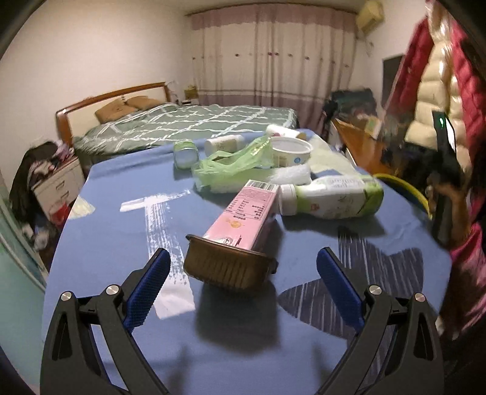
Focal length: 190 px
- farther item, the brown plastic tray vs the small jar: the small jar
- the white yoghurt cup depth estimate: 0.297m
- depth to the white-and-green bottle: 0.217m
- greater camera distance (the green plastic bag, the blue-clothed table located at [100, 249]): the green plastic bag
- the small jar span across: 0.050m
